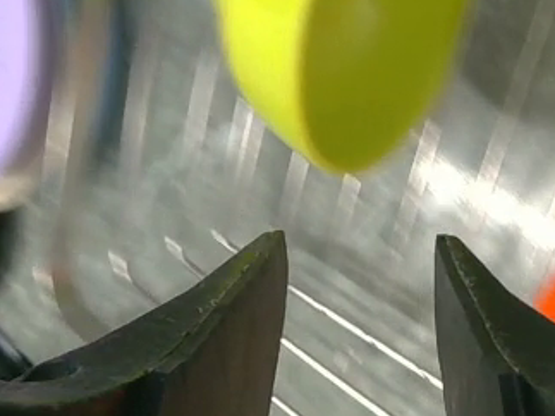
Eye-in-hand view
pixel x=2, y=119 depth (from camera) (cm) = 45
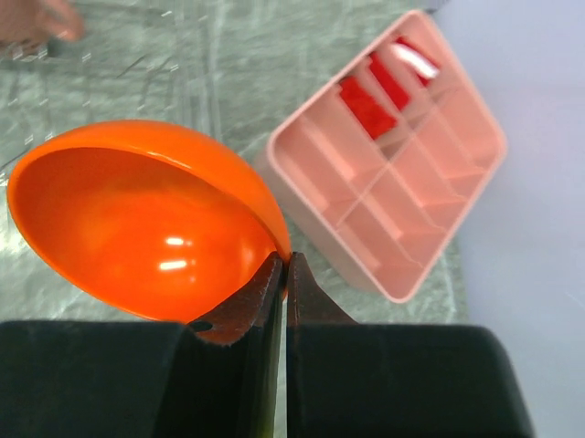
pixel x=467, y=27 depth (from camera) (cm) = 56
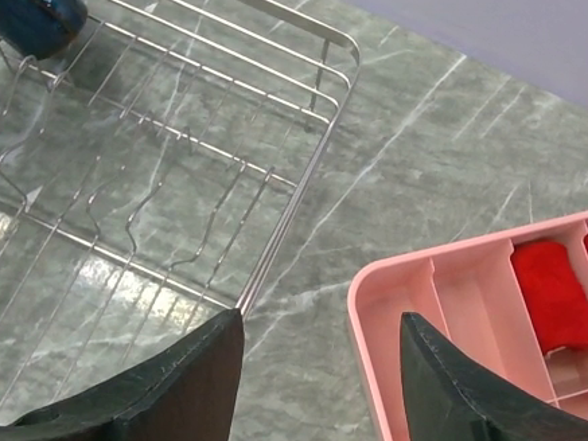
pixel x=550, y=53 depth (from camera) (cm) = 45
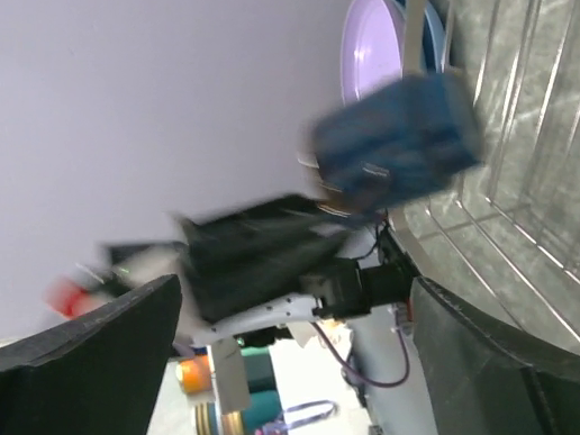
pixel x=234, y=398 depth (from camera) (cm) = 117
